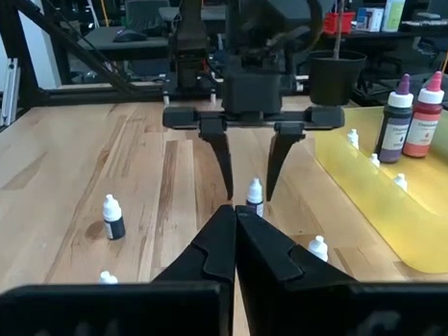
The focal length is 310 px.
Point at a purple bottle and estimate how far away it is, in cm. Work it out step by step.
Position in the image: (397, 110)
Opposite edges: (383, 115), (409, 121)
Size in pixels = sqrt((409 - 383)^2 + (121 - 115)^2) = 27 px
Actual size ≈ 3.4 cm
Depth = focal length * actual size / size in pixels = 310 * 3.4 / 27 = 39.0 cm
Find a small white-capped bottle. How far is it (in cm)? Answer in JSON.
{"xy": [254, 195], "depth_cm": 33.3}
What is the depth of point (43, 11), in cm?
66.1
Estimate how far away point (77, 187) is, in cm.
41.5
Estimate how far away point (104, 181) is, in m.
0.425
